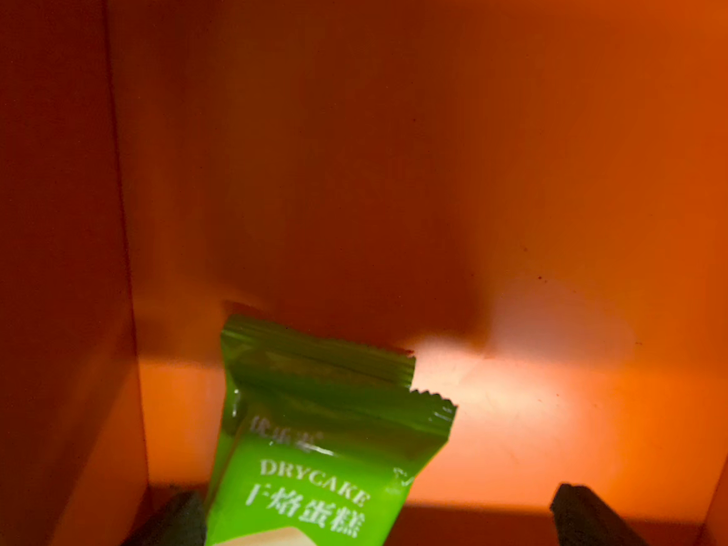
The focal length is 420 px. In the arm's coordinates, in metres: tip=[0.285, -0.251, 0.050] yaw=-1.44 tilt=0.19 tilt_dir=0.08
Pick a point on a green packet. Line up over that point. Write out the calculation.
Green packet: pixel (297, 522)
Spot straight below the gripper: (381, 487)
Gap right in the picture ≈ -0.020 m
Gap up in the picture ≈ -0.009 m
Picture right, in the arm's axes = (cos(yaw), sin(yaw)) = (cos(-1.44), sin(-1.44)) = (0.130, -0.991)
Picture up, in the arm's axes = (-sin(yaw), cos(yaw)) = (0.991, 0.130)
Move = gap right × picture right + gap up × picture up = -0.020 × (0.130, -0.991) + (-0.009) × (0.991, 0.130) = (-0.012, 0.019) m
New position = tip + move = (0.285, -0.251) + (-0.012, 0.019) = (0.273, -0.232) m
Length of the move = √((-0.012)² + 0.019²) = 0.022 m
Lined up before the move (within 0.02 m)? 0.022 ≥ 0.02, so no
